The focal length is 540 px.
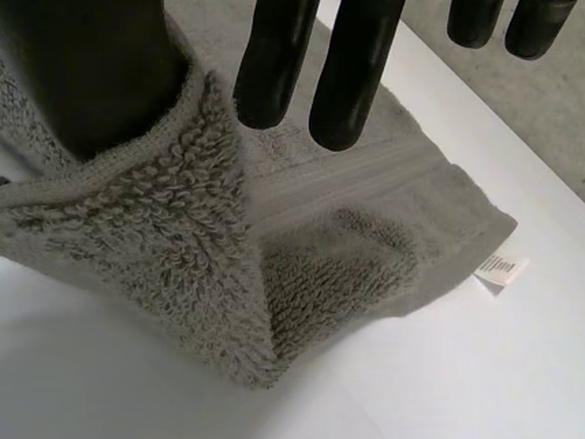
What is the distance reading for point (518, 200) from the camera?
497 mm

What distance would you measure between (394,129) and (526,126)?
13.34 inches

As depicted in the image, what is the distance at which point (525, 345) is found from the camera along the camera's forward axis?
325mm

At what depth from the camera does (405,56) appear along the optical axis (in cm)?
59.0

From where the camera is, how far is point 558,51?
2.009 feet

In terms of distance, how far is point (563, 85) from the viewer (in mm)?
621

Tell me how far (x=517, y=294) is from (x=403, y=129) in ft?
0.47

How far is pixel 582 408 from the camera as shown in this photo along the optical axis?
322 millimetres

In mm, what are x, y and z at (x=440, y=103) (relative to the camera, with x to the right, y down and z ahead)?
(156, -122, 557)

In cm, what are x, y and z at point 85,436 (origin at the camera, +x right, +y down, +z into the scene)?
(-5.9, 6.2, 15.7)

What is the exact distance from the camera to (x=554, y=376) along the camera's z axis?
1.063ft

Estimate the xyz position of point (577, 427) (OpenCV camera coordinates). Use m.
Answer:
(0.164, 0.120, 0.308)

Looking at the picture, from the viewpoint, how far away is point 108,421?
6.39 inches

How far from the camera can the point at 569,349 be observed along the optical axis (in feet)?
1.16
